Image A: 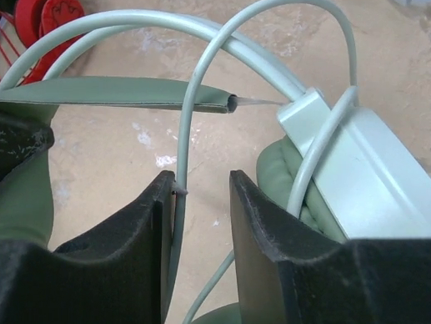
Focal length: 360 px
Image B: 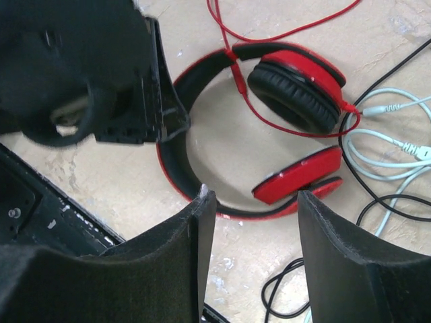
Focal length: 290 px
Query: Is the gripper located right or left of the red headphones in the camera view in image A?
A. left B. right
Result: B. right
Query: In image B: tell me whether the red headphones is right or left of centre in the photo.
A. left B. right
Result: B. right
